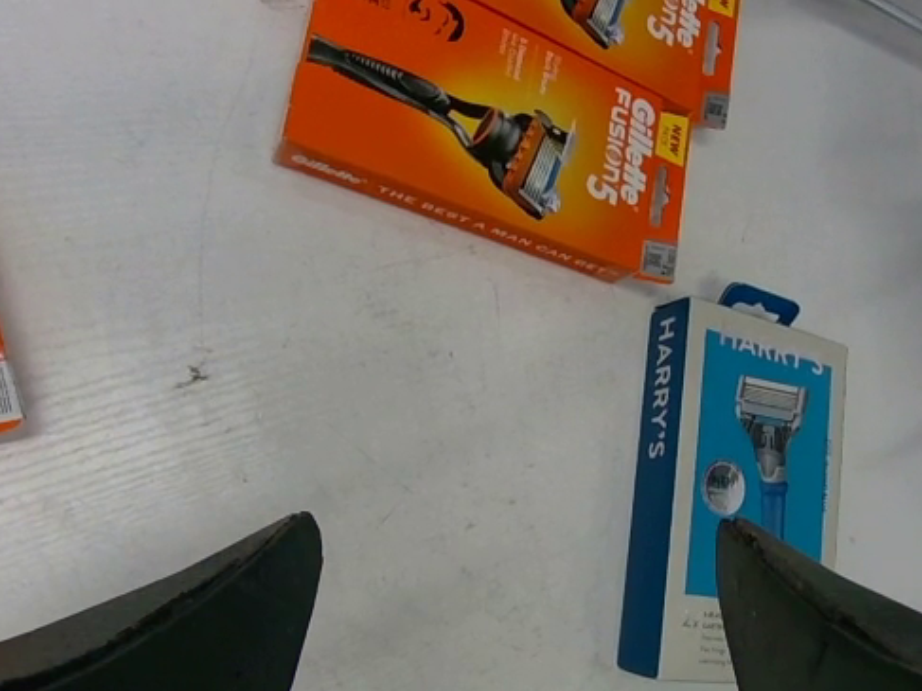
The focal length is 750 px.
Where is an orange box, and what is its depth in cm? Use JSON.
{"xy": [428, 105], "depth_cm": 32.3}
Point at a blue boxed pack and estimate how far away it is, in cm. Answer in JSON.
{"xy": [744, 389], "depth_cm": 38.2}
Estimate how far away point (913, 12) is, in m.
0.535
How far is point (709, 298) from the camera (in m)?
0.422
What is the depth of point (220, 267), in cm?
30.1
